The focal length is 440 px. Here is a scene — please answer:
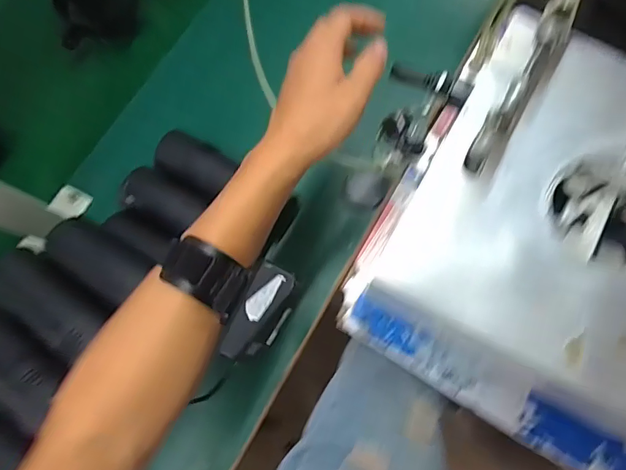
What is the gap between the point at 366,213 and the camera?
526 mm

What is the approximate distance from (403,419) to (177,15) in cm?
65.1

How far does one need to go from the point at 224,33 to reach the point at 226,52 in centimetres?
2.6

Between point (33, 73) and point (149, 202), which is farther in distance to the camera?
point (33, 73)

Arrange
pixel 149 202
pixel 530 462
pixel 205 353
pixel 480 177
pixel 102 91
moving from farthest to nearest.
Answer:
1. pixel 530 462
2. pixel 102 91
3. pixel 149 202
4. pixel 480 177
5. pixel 205 353

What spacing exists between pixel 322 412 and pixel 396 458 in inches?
3.87

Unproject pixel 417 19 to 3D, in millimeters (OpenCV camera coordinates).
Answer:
(163, -333, 672)

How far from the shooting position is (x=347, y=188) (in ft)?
1.747

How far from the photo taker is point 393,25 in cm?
66.7

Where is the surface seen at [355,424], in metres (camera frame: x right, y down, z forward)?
(0.047, 0.207, 0.480)

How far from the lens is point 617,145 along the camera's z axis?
37.7cm

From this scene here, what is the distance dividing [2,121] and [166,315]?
57.3 centimetres

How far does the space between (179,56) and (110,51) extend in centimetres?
10.3

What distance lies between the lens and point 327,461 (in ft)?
1.518

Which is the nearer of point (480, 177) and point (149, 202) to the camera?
point (480, 177)

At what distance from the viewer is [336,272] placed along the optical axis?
51.5cm

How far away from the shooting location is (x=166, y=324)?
0.956 feet

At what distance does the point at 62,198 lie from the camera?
21.62 inches

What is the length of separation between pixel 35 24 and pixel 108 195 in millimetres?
363

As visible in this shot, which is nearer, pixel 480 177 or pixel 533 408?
pixel 480 177

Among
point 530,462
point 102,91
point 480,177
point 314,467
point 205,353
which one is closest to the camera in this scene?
point 205,353

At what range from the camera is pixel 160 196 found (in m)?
0.517

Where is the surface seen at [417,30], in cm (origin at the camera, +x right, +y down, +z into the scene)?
(16.3, -31.8, 67.4)
